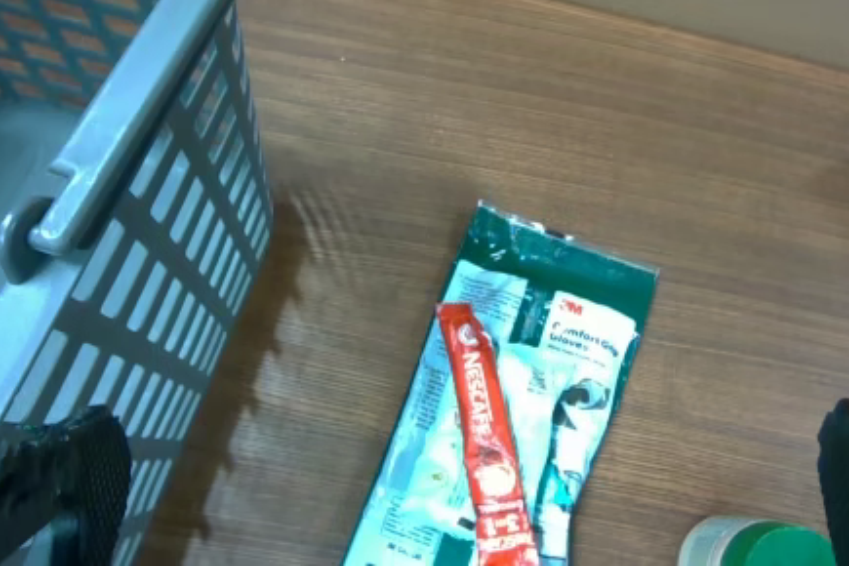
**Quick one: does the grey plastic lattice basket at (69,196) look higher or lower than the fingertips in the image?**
The grey plastic lattice basket at (69,196) is higher in the image.

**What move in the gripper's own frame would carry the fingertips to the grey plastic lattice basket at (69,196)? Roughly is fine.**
4 inches left, 0 inches up and 3 inches forward in the hand's frame.

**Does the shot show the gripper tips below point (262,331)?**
Yes.

